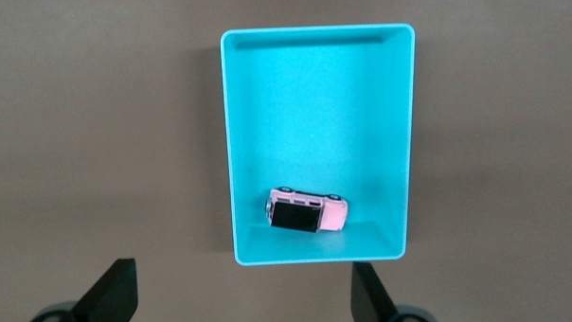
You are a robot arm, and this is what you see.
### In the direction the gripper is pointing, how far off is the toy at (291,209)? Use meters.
0.349 m.

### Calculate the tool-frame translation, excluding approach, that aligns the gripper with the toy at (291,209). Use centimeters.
4.2 cm to the right, 8.6 cm down.

